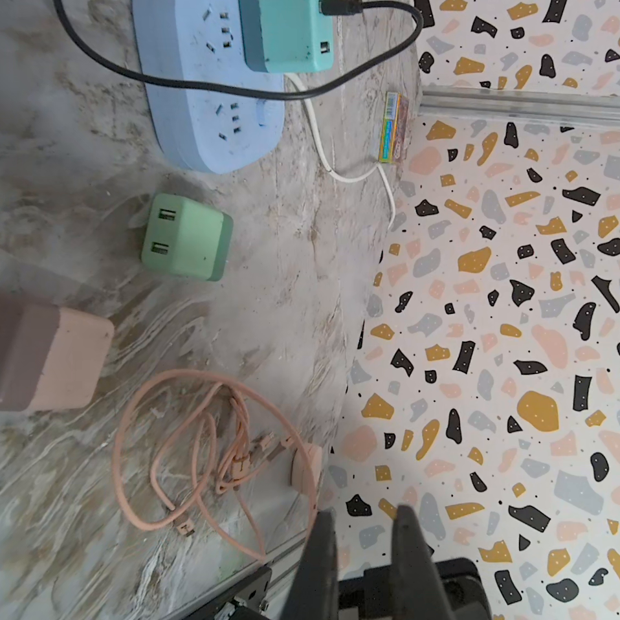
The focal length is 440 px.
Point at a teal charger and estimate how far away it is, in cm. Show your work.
Position in the image: (287, 26)
Opposite edges: (241, 27), (332, 24)
Span in pixels = √((332 - 241)² + (27 - 24)²) = 91 px
Real span ≈ 5.1 cm
Distance from the camera = focal length × real span / span in pixels = 440 × 5.1 / 91 = 24.7 cm
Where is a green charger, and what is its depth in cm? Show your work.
Position in the image: (184, 237)
Opposite edges: (145, 229), (229, 246)
Span in pixels = √((229 - 145)² + (246 - 229)²) = 86 px
Real span ≈ 4.8 cm
Distance from the camera = focal length × real span / span in pixels = 440 × 4.8 / 86 = 24.6 cm
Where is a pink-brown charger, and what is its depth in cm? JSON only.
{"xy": [31, 354], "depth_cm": 16.9}
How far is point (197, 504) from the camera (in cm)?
34.3
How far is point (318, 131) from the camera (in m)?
0.41
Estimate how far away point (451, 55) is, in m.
0.74
